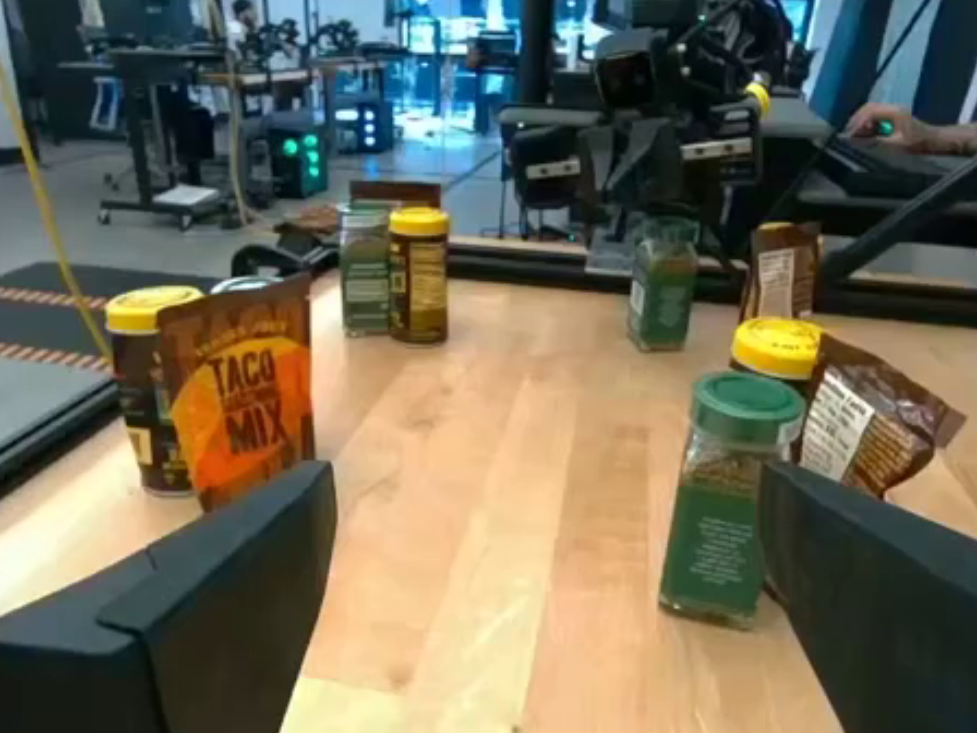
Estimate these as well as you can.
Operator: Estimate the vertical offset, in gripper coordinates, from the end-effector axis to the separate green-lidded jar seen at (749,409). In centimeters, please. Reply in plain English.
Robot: In gripper coordinates, the vertical correction needed to align with the separate green-lidded jar seen at (749,409) is 5 centimeters down.
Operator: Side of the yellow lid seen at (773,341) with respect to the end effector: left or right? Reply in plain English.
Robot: Relative to the end effector, the yellow lid seen at (773,341) falls on the right.
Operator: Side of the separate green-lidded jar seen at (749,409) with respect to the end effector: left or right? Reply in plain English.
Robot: Relative to the end effector, the separate green-lidded jar seen at (749,409) falls on the right.
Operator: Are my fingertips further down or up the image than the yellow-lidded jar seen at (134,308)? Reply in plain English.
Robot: In the image, the fingertips appear further down.
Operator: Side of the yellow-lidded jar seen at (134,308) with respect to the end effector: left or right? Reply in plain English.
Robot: Relative to the end effector, the yellow-lidded jar seen at (134,308) falls on the left.
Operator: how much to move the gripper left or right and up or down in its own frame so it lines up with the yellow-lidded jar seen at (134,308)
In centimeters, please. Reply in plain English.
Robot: The sideways and vertical offset from the gripper's axis to the yellow-lidded jar seen at (134,308) is 18 centimeters left and 3 centimeters down.
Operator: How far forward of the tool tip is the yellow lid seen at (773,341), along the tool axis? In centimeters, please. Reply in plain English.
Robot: The forward distance from the fingertips along the approach axis to the yellow lid seen at (773,341) is 23 centimeters.
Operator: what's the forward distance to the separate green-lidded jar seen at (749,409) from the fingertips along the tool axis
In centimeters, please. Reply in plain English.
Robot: The along-axis distance from the fingertips to the separate green-lidded jar seen at (749,409) works out to 16 centimeters.
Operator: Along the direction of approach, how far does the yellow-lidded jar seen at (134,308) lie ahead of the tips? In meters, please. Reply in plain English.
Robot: The approach-axis offset between the TCP and the yellow-lidded jar seen at (134,308) is 0.25 meters.
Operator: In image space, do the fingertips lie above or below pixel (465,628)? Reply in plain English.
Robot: In the picture, the fingertips are above pixel (465,628).
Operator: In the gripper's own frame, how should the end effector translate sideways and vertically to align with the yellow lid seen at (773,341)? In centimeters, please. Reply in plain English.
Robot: The in-plane displacement from the gripper axis to the yellow lid seen at (773,341) amounts to 13 centimeters right and 4 centimeters down.
